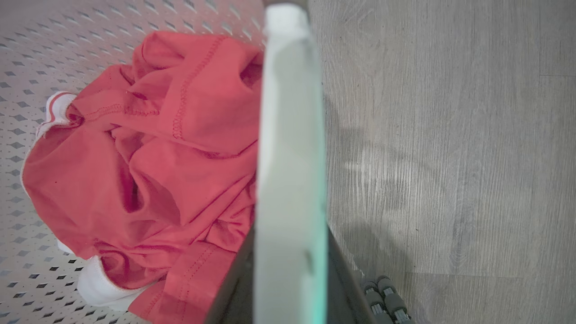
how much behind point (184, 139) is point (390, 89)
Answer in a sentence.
Depth-wise, point (390, 89) exceeds point (184, 139) by 23.0 cm.
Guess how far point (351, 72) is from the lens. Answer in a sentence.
Seen from the camera, point (351, 72) lies at a depth of 35.6 cm.
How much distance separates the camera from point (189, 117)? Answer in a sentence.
The picture puts point (189, 117) at a depth of 11.1 cm.
